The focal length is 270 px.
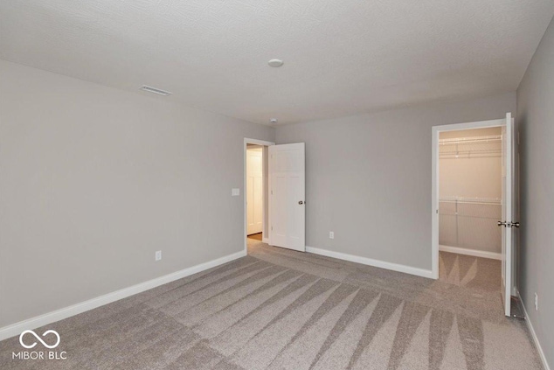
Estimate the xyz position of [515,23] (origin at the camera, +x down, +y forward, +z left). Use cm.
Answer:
(-112, 184, -166)

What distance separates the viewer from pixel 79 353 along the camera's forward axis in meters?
2.17

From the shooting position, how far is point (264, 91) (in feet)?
10.6

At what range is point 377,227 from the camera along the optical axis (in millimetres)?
4287

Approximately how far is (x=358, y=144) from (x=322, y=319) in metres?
2.87

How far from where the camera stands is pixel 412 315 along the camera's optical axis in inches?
108

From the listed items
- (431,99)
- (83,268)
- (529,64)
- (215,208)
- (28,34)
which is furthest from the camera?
(215,208)

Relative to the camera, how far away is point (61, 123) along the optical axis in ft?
8.91

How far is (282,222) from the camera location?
5367mm

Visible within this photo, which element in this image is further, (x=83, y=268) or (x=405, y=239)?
(x=405, y=239)

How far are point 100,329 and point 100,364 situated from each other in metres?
0.57

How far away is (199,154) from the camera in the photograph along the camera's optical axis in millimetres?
4063

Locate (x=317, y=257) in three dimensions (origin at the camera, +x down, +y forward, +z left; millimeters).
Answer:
(1295, 4752, -729)

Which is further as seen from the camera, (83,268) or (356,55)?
(83,268)

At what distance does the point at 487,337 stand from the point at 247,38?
10.7 ft

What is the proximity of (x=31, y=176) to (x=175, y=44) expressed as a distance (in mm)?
1881

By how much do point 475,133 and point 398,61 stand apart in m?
3.44

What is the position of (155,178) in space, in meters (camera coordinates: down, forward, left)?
(-0.09, 3.52, 1.61)

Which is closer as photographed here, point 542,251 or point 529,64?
point 542,251

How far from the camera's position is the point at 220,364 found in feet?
6.68

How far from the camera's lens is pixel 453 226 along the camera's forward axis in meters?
5.14

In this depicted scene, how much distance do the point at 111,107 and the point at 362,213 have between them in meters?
3.87

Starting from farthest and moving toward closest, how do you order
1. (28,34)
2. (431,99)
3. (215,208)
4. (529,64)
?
(215,208) > (431,99) > (529,64) > (28,34)
